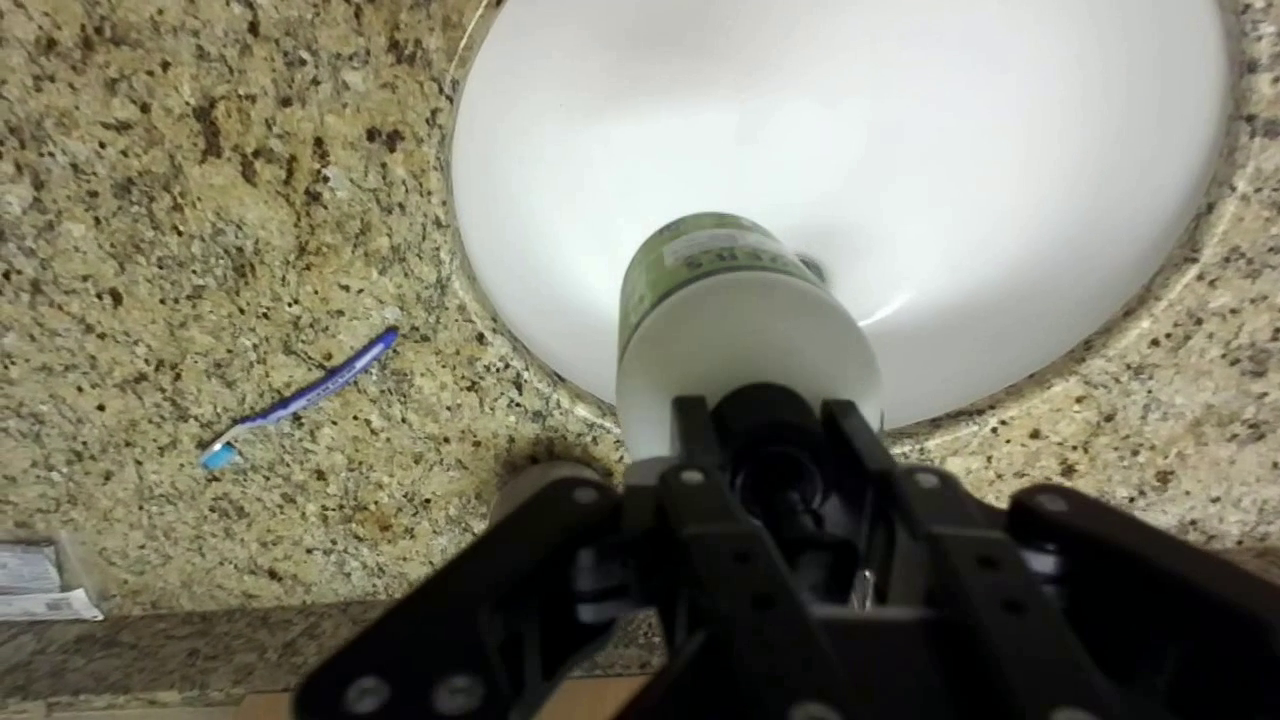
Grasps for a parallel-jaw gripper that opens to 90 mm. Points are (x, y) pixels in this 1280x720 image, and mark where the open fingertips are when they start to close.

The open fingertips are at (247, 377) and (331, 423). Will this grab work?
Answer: Yes

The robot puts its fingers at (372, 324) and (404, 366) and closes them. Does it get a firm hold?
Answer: No

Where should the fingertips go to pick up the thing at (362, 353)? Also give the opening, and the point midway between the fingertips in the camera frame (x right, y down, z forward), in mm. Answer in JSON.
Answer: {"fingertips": [[303, 368], [342, 404]], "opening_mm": 35, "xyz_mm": [-209, 15, 484]}

